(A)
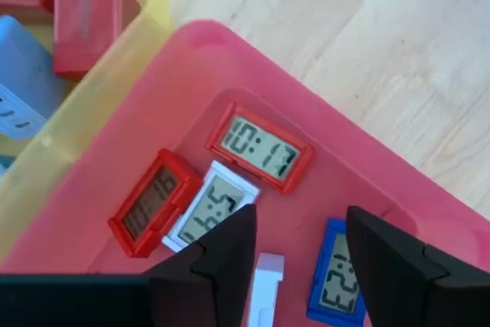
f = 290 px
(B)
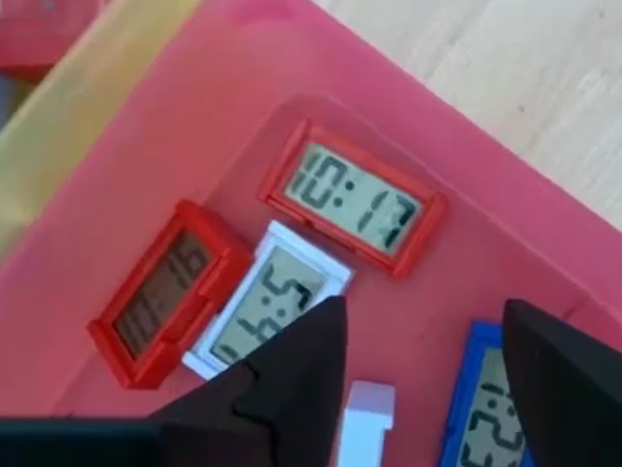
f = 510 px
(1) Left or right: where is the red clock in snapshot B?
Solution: left
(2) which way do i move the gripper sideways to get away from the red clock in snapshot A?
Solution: right
